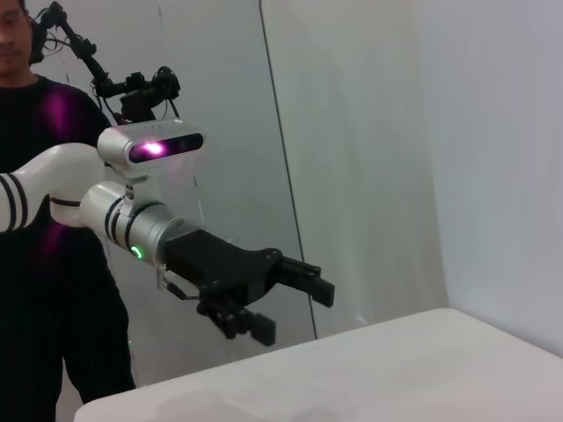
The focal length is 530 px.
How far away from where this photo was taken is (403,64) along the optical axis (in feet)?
3.619

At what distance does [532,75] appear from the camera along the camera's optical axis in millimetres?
661

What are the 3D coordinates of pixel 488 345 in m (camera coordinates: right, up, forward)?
(0.283, -0.188, 0.756)

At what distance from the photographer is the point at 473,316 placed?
87.1 cm

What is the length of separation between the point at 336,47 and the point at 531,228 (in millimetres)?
829

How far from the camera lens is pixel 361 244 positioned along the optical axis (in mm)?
1469

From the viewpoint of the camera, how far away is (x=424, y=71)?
0.867 metres

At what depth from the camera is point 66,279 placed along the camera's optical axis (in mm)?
1259

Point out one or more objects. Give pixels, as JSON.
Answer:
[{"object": "person", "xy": [40, 228]}]

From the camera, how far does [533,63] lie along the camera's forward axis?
2.158 ft

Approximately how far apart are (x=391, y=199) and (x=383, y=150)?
11.6 centimetres

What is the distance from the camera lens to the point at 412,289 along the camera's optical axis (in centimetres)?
124.6

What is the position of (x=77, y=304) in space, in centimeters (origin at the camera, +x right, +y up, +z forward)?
(-50.4, -22.2, 129.2)

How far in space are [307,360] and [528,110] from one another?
454 mm

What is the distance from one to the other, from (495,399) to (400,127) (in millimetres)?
669

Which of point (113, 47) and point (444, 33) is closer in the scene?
point (444, 33)

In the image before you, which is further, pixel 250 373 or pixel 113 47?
pixel 113 47
